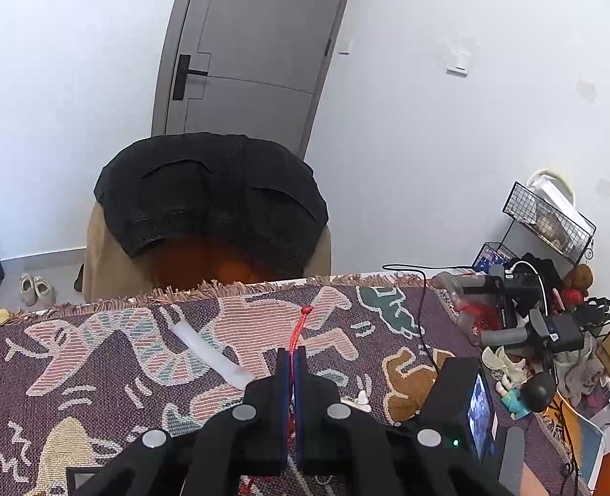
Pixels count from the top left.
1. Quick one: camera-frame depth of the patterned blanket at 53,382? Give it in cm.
~20.7 cm.
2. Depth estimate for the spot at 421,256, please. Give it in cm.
~108.2 cm.
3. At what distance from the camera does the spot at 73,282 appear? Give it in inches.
~47.2 in.
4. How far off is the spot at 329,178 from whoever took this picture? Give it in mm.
~1553 mm.
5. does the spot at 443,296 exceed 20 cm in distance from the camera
Yes.
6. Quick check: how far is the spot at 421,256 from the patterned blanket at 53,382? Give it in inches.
~45.3 in.
